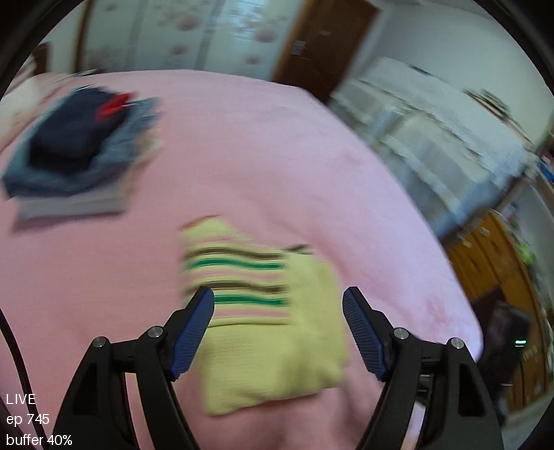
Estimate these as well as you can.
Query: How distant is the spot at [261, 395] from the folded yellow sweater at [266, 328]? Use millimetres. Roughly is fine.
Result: 67 millimetres.
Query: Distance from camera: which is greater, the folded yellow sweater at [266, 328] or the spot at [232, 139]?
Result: The spot at [232, 139].
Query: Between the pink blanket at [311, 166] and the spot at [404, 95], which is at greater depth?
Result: The spot at [404, 95].
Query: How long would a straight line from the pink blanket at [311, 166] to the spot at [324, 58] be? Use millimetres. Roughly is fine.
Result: 2604 millimetres.
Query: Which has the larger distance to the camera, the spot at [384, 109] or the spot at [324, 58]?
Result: The spot at [324, 58].
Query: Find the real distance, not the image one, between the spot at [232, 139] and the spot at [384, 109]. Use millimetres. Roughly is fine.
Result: 1261 millimetres.
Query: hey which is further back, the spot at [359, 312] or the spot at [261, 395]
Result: The spot at [261, 395].
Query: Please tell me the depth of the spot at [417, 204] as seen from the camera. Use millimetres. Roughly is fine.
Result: 1021 millimetres.
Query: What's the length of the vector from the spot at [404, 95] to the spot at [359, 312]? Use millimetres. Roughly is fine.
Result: 1683 millimetres.
